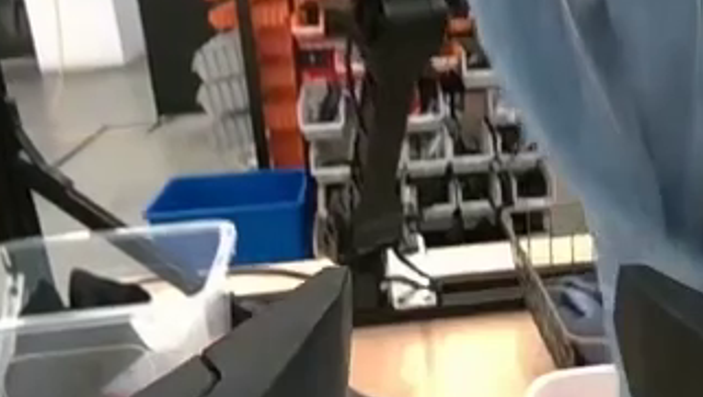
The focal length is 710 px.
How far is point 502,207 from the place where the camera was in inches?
96.85

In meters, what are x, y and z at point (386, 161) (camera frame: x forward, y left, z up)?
(0.711, -0.037, 0.038)

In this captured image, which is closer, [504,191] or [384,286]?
[384,286]

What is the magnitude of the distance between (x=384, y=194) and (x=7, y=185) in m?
0.392

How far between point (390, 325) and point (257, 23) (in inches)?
83.58

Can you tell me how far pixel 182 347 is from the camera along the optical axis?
0.651 metres

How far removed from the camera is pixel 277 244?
8.112 feet

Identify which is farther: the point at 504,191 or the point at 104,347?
the point at 504,191

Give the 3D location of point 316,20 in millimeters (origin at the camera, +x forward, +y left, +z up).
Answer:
(2549, 121, 641)

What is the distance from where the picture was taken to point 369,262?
0.822 m

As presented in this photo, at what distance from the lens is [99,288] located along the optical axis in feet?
2.341

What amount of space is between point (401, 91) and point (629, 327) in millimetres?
559

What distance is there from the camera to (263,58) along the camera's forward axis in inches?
111.30

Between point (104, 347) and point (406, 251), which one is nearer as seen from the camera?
point (104, 347)

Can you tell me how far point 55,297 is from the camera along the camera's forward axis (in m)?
0.765

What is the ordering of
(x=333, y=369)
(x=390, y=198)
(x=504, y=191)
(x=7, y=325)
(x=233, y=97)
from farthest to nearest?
(x=233, y=97) > (x=504, y=191) > (x=390, y=198) > (x=7, y=325) > (x=333, y=369)

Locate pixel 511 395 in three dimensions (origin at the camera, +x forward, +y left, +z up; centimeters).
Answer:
(68.4, -15.7, -19.2)

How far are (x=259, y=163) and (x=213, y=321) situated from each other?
241.4 cm

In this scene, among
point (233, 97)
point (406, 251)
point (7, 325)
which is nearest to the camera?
point (7, 325)

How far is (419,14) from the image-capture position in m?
0.579

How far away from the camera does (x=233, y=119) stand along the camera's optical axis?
3086 mm

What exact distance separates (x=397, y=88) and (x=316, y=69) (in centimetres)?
215.8
